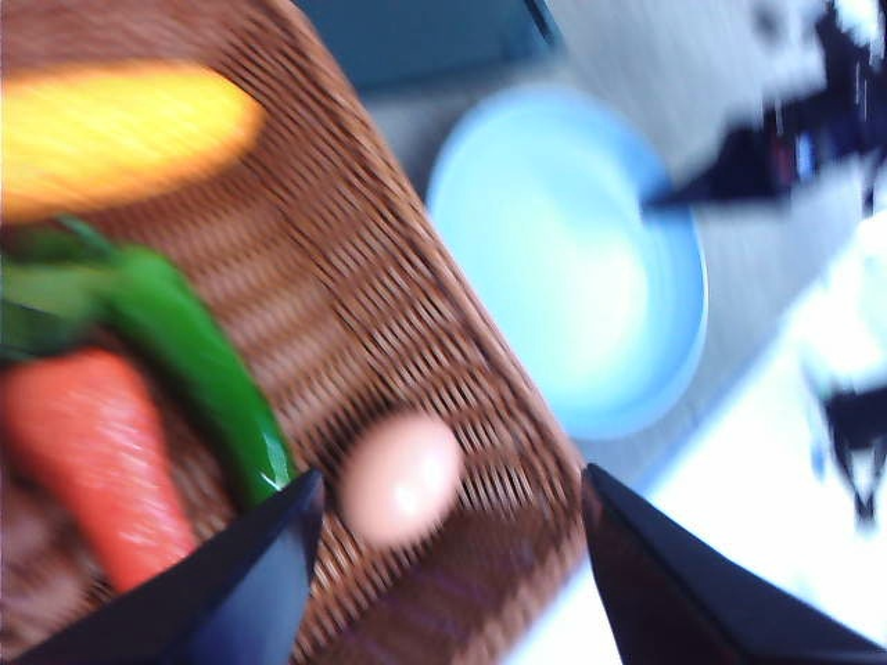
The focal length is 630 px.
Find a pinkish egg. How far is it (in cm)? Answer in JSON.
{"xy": [404, 478], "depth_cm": 25.0}
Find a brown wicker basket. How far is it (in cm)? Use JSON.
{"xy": [376, 306], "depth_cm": 28.9}
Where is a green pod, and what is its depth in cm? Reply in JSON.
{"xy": [196, 360], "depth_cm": 22.4}
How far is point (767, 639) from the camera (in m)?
0.069
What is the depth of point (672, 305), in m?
0.453
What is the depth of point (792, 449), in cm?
47.3
